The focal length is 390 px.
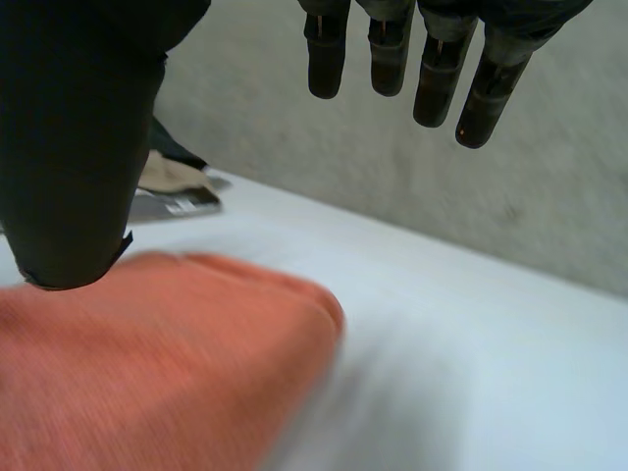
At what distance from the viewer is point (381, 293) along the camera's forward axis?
40.8cm

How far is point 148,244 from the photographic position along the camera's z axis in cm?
42.3

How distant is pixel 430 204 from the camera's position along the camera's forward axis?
632mm

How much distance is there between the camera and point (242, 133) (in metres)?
0.784

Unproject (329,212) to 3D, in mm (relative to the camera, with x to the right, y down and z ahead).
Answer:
(32, -35, 677)

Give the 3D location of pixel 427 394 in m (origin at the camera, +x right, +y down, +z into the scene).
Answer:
(0.083, 0.116, 0.273)

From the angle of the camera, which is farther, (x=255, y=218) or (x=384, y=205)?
(x=384, y=205)

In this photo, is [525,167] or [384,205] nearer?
[525,167]

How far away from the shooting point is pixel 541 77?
1.704ft

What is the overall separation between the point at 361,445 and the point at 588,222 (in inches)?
19.25

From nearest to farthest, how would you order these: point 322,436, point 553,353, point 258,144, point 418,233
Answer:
point 322,436 < point 553,353 < point 418,233 < point 258,144

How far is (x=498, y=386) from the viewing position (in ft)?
0.970

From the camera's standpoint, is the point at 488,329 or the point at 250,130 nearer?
the point at 488,329

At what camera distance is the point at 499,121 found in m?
0.556

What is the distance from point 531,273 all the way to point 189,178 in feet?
1.739

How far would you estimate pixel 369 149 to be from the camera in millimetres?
661

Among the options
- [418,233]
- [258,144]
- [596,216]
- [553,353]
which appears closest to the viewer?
[553,353]

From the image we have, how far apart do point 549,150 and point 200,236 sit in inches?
19.08

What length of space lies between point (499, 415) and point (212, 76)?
76.4 cm

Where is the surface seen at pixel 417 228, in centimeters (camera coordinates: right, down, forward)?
(18.0, -0.7, 65.1)

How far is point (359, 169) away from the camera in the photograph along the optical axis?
67.9 cm

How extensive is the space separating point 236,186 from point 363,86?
0.286 metres

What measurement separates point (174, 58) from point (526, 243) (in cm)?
77.3
